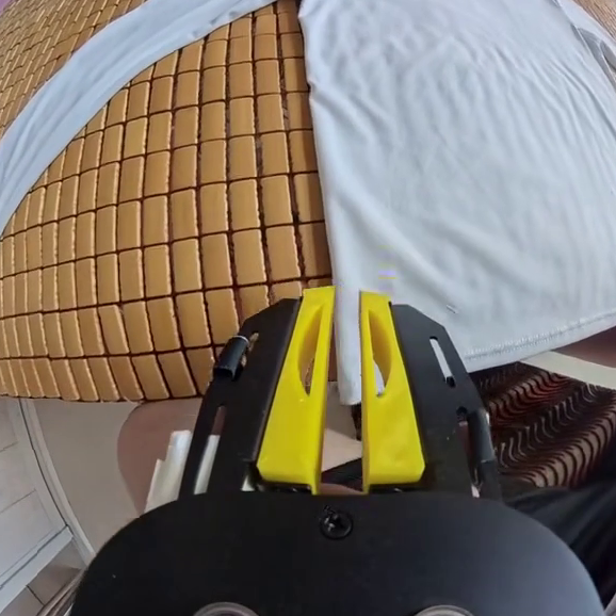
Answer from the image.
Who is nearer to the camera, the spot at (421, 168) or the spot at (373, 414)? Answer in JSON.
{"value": "spot at (373, 414)"}
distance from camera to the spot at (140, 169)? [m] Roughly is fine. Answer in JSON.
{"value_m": 0.20}
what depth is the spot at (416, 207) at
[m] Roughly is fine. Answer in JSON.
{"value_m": 0.20}
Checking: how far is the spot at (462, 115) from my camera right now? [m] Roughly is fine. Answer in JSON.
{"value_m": 0.20}
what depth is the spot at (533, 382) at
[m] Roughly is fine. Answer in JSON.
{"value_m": 0.37}
